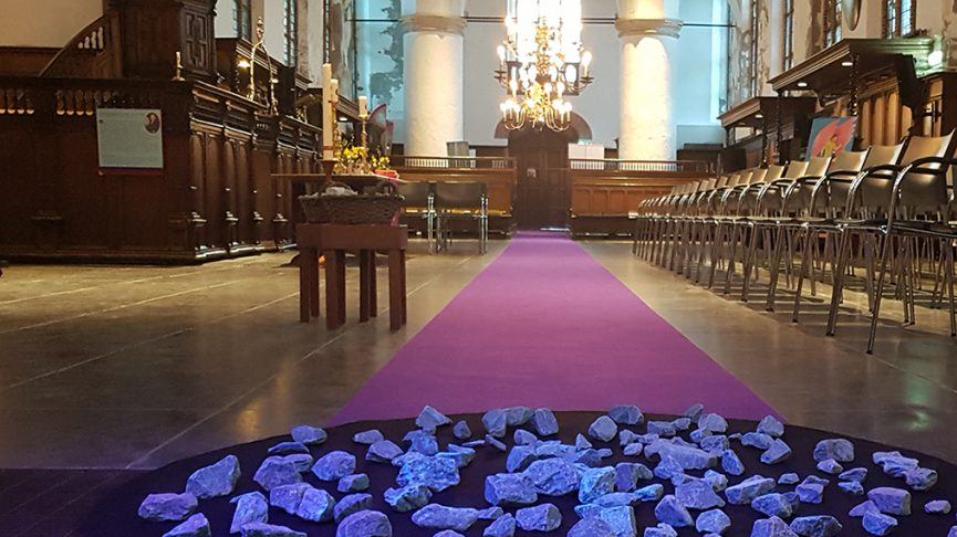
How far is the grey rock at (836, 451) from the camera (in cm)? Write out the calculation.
Endpoints: (813, 449), (854, 452)
Physical span: about 8.1 cm
Span in pixels = sqrt((854 - 813)^2 + (452 - 449)^2) = 41 px
Focal length: about 1020 px
Depth = focal length * physical span / span in pixels = 1020 * 8.1 / 41 = 201.5 cm
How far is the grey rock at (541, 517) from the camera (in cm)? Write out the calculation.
Endpoints: (517, 525), (562, 514)
Physical span: about 7.1 cm
Span in pixels = sqrt((562 - 517)^2 + (525 - 514)^2) = 46 px
Depth = focal length * physical span / span in pixels = 1020 * 7.1 / 46 = 157.4 cm
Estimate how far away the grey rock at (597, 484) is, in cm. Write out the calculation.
Endpoints: (578, 485), (615, 485)
Physical span: about 6.3 cm
Span in pixels = 615 - 578 = 37 px
Depth = focal length * physical span / span in pixels = 1020 * 6.3 / 37 = 173.7 cm
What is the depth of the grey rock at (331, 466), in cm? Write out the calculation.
Endpoints: (314, 476), (354, 455)
Physical span: about 8.1 cm
Span in pixels = sqrt((354 - 314)^2 + (476 - 455)^2) = 45 px
Depth = focal length * physical span / span in pixels = 1020 * 8.1 / 45 = 183.6 cm
